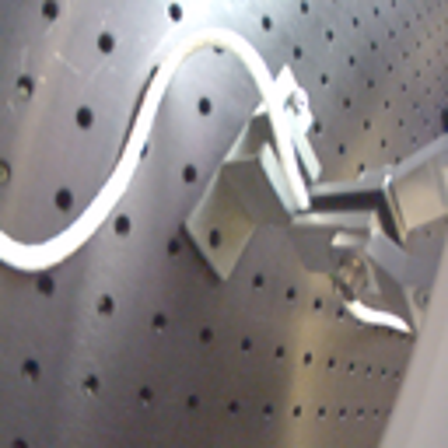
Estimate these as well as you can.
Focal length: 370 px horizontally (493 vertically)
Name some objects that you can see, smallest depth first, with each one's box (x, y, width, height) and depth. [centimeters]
1. white cable: [0, 28, 308, 245], 11.4 cm
2. metal bracket: [186, 66, 136, 214], 16.1 cm

